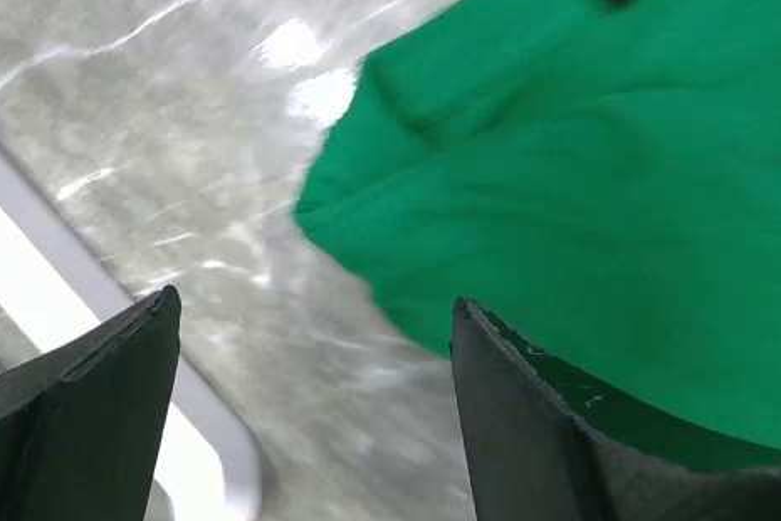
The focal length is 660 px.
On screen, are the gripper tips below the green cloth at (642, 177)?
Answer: Yes
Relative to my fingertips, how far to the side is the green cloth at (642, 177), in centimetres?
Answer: Right: 8.5 cm
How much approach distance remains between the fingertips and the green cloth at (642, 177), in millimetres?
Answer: About 40 mm
